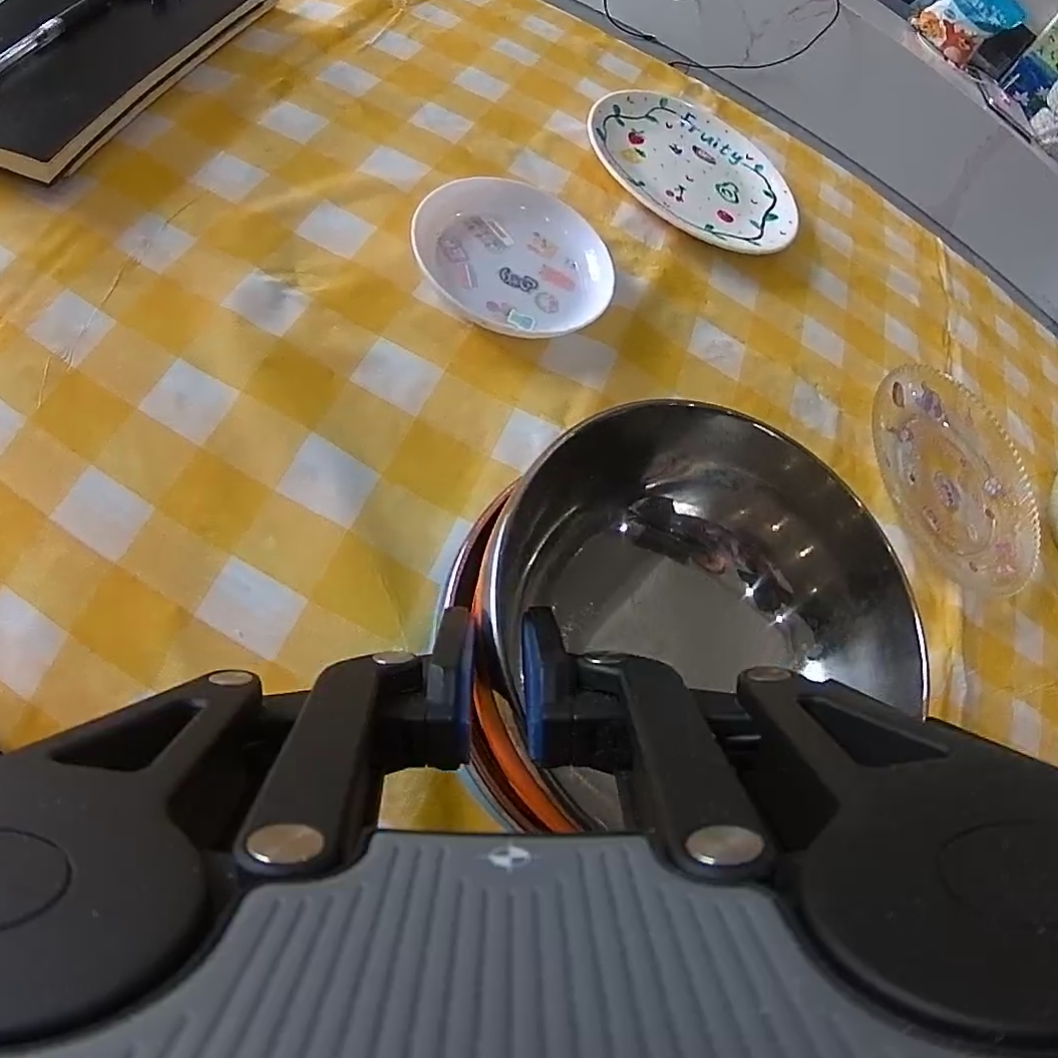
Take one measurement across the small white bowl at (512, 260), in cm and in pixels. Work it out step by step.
Actual span ≈ 9.8 cm
Opposite edges: (414, 217), (610, 299)
Span in the image = √((610 - 414)² + (299 - 217)²) = 212 px
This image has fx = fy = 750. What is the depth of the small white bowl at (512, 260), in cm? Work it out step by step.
Distance = focal length · actual span / span in the image = 750 · 9.8 / 212 = 34.7 cm
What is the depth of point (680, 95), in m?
0.494
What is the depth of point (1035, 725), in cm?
32.1
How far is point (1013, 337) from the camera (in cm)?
50.7
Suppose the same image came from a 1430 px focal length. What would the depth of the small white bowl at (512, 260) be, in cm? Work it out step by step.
Distance = focal length · actual span / span in the image = 1430 · 9.8 / 212 = 66.1 cm
